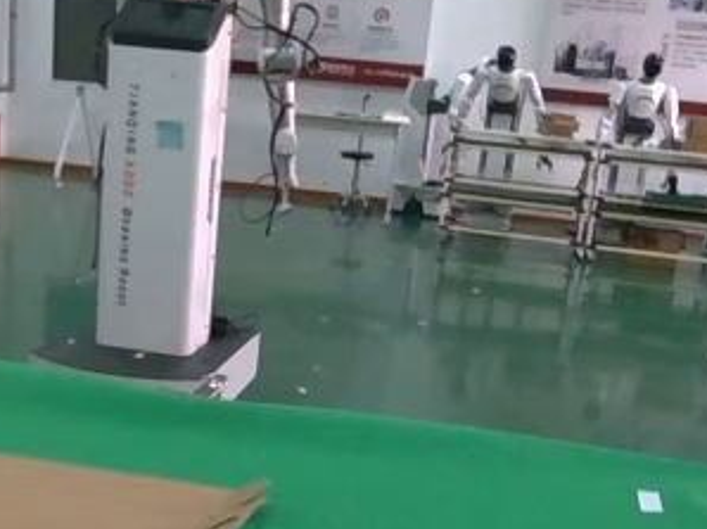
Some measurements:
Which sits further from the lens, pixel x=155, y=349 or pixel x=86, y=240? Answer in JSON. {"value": "pixel x=86, y=240"}
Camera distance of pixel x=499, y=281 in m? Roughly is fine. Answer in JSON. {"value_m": 5.2}
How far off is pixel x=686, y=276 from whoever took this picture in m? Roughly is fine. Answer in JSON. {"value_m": 5.7}
